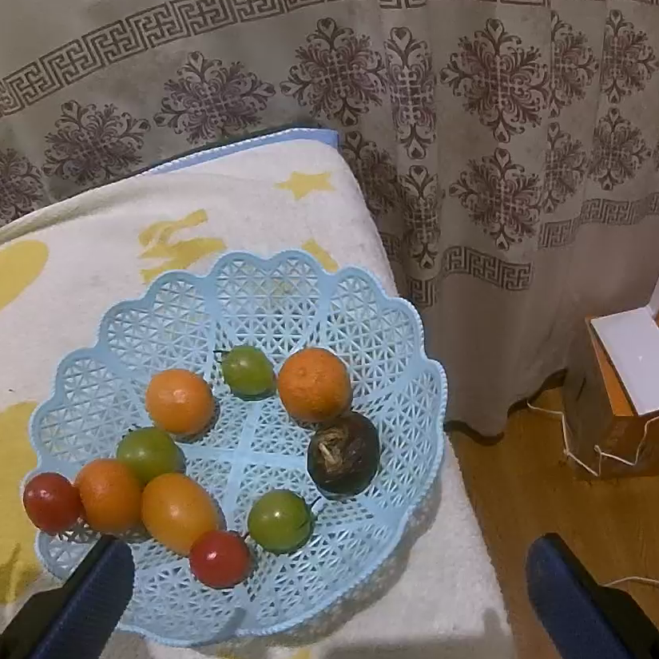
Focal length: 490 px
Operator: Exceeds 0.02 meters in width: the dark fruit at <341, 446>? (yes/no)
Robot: Yes
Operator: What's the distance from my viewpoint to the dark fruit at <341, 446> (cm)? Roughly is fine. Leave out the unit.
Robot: 22
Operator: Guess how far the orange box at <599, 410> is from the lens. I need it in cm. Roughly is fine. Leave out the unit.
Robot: 82
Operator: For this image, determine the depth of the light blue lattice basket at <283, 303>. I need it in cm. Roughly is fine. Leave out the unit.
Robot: 28
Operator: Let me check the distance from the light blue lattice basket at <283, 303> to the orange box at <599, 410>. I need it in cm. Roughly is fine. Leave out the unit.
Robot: 76
